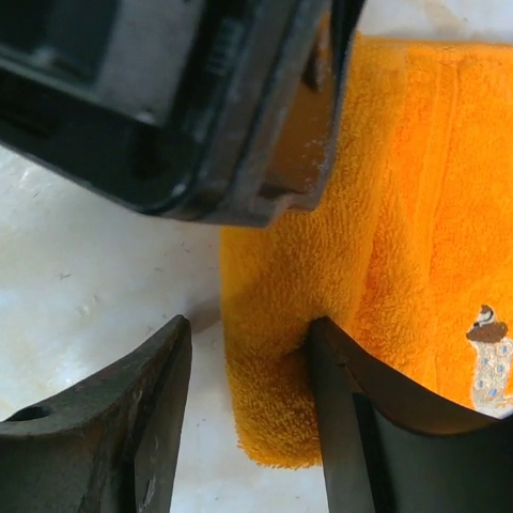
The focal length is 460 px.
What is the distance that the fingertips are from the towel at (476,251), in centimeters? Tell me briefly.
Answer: It measures 8.2 centimetres.
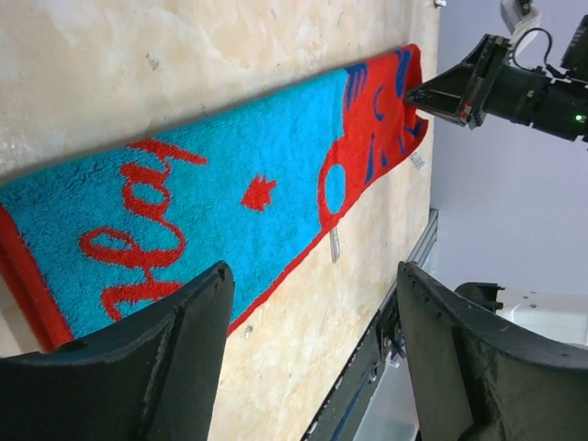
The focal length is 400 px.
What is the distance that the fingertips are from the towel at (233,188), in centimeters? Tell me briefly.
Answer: It measures 9.3 centimetres.
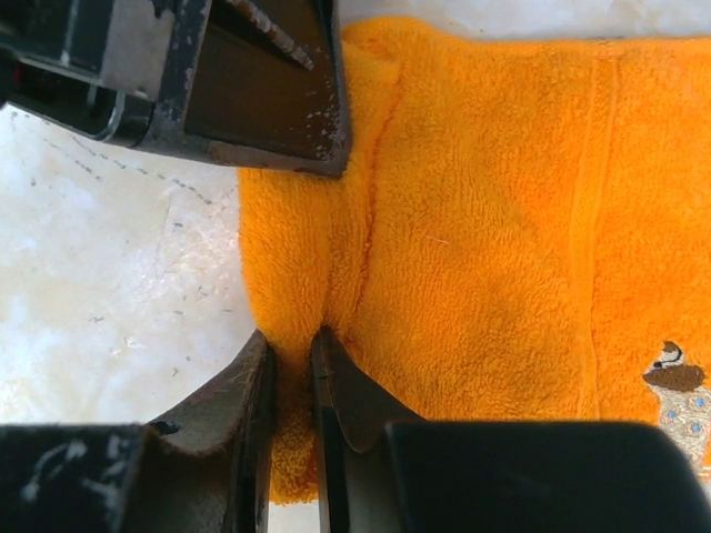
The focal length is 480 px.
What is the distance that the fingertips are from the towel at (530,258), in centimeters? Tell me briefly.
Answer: It measures 7.2 centimetres.
